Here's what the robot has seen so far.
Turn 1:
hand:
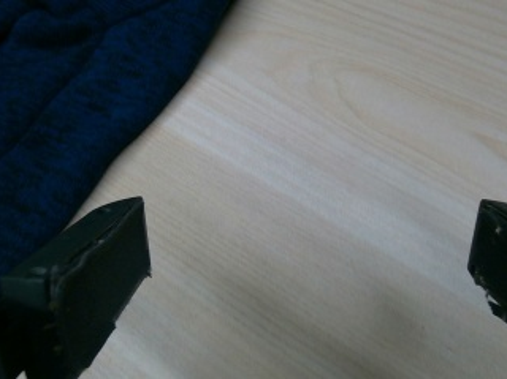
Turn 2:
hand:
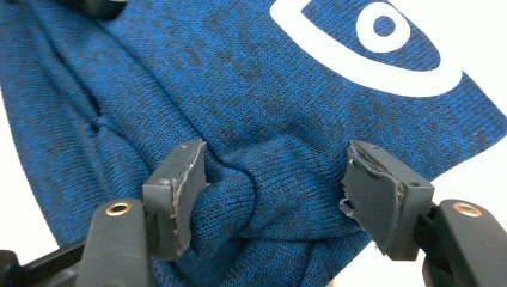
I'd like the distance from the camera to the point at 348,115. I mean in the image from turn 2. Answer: 104 mm
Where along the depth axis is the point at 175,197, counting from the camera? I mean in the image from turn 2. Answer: 69 mm
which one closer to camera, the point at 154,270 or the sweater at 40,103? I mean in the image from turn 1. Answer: the point at 154,270
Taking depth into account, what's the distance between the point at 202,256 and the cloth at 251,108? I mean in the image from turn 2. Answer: 68 mm
